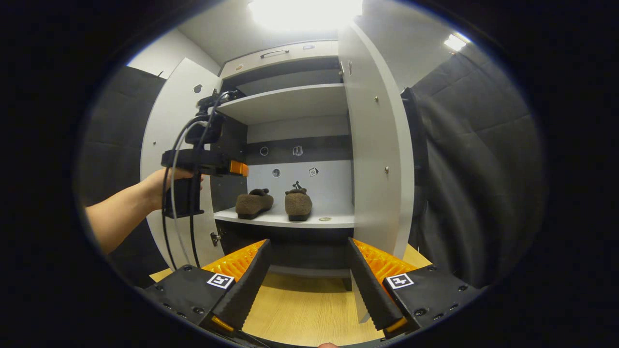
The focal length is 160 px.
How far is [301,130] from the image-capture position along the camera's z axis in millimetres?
681

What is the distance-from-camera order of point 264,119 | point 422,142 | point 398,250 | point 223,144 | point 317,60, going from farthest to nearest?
1. point 422,142
2. point 264,119
3. point 223,144
4. point 317,60
5. point 398,250

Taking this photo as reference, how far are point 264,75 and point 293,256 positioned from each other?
0.82 m

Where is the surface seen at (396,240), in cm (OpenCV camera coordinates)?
(8.5, 7.1, 12.2)

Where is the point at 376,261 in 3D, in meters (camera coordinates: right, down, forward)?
(0.052, 0.075, 0.097)

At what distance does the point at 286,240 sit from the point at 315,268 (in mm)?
261

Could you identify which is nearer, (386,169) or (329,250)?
(386,169)

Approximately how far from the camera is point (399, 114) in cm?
11.6

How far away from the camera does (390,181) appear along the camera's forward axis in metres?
0.15

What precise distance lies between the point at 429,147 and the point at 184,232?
4.296 ft

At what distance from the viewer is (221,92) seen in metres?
0.46

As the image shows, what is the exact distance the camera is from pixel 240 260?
98mm

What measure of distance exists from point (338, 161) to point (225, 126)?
513mm

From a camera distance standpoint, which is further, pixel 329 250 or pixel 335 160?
pixel 335 160

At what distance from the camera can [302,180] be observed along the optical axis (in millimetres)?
688

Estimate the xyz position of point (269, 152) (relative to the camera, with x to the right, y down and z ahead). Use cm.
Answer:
(-19.4, -13.5, 70.9)

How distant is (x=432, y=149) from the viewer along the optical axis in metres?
0.75

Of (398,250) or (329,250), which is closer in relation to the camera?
(398,250)

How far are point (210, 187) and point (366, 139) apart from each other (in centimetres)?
50.0

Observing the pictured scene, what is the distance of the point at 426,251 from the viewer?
2.528ft

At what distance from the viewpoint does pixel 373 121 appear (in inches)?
7.27

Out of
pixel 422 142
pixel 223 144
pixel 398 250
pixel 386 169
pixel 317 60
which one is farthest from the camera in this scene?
pixel 422 142

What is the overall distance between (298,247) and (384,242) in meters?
0.50
